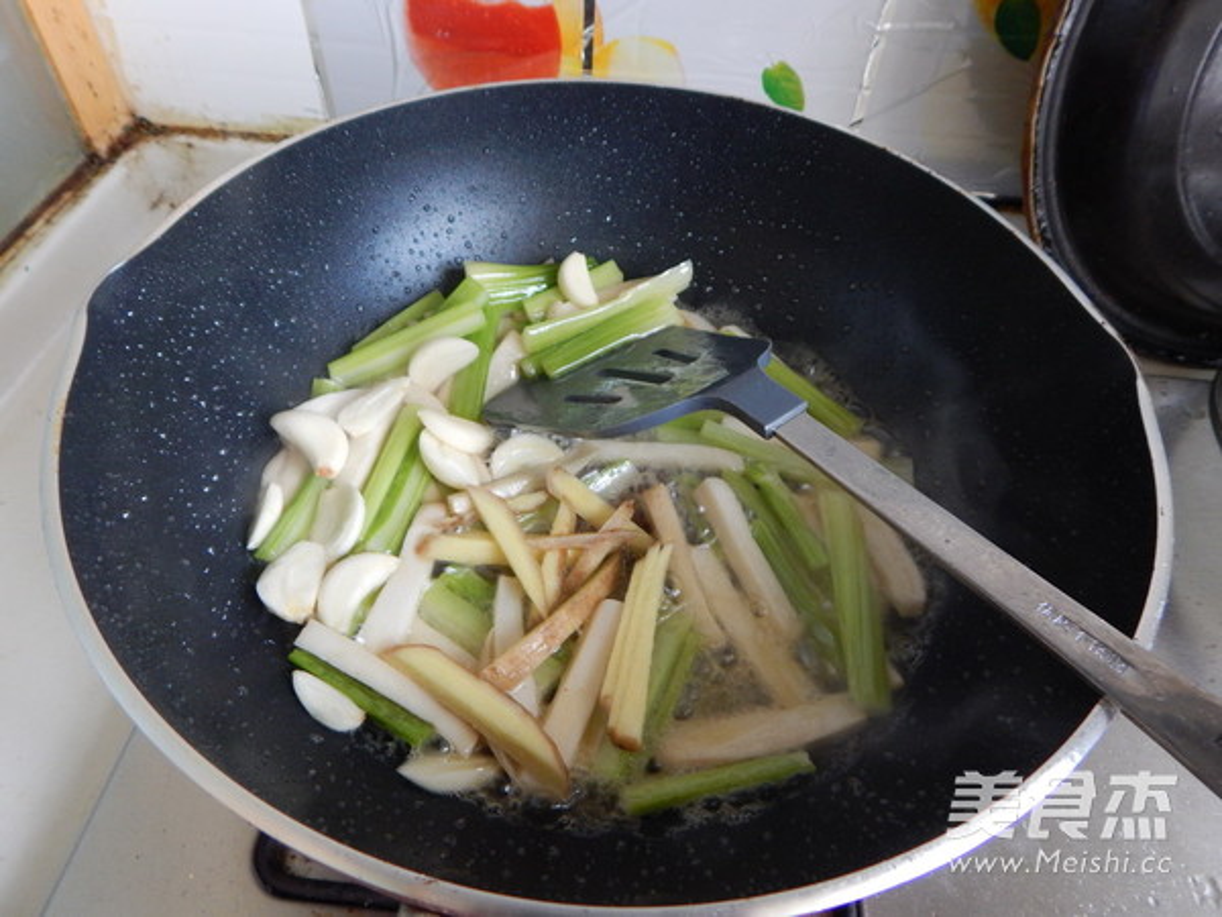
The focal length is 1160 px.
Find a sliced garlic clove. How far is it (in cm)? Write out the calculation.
Position in the image: (351, 587)
Endpoints: (320, 620), (383, 555)
Apparent span = √((383 − 320)² + (620 − 555)²) = 91 px
Physical span ≈ 2.7 cm
Distance = focal length × physical span ÷ apparent span = 1160 × 2.7 ÷ 91 = 34.4 cm
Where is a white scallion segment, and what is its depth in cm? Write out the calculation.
Position in the image: (385, 681)
Endpoints: (302, 628), (477, 742)
Apparent span = √((477 − 302)² + (742 − 628)²) = 209 px
Physical span ≈ 6.0 cm
Distance = focal length × physical span ÷ apparent span = 1160 × 6.0 ÷ 209 = 33.3 cm
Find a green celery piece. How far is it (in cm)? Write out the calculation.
Position in the image: (856, 602)
Endpoints: (831, 486), (874, 712)
Apparent span = √((874 − 831)² + (712 − 486)²) = 230 px
Physical span ≈ 7.1 cm
Distance = focal length × physical span ÷ apparent span = 1160 × 7.1 ÷ 230 = 35.8 cm
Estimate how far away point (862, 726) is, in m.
0.332
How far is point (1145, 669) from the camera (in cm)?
26.5
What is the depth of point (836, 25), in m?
0.415
